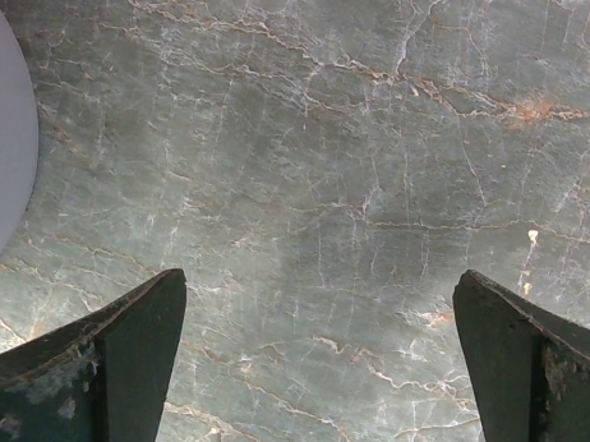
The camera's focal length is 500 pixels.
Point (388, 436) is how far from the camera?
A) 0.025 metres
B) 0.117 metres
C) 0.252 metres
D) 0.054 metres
C) 0.252 metres
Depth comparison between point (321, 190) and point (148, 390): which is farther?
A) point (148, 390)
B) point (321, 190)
B) point (321, 190)
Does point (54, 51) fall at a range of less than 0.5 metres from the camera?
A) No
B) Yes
B) Yes
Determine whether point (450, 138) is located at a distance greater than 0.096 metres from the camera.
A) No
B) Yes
B) Yes
